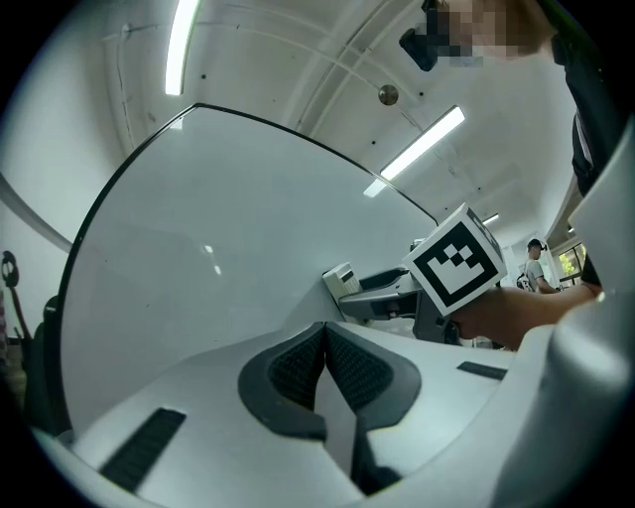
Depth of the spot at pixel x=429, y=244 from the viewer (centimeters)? Roughly 11.3 cm from the viewpoint.
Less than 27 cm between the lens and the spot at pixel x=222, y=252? Yes.
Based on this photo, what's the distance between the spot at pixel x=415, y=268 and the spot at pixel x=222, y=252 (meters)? Roughly 0.243 m.
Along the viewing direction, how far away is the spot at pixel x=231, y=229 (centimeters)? 21.8 cm, roughly.
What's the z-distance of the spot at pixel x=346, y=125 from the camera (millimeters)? 1857 mm.
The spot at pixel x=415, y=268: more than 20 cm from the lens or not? No.
